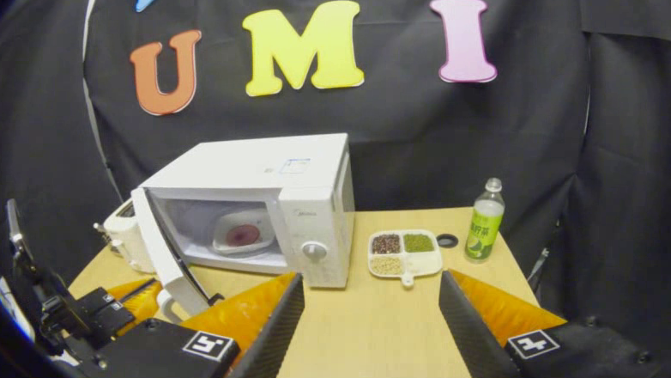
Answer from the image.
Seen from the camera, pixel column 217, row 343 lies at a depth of 74 mm.
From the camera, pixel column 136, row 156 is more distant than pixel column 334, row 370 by 551 mm.
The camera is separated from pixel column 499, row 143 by 736 mm.
